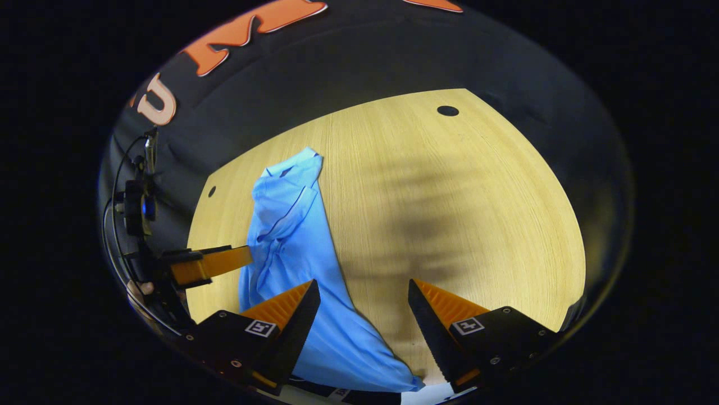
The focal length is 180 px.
**Pixel [325, 214] and pixel [298, 93]: which is further from the camera?**
pixel [298, 93]

**Can you tell how far pixel [307, 107] is from the camera, in centimeters? Leave out the unit.**
43

**Tell me the distance between the camera and pixel [299, 189]. (in centimeters) Leave out the unit.**
36

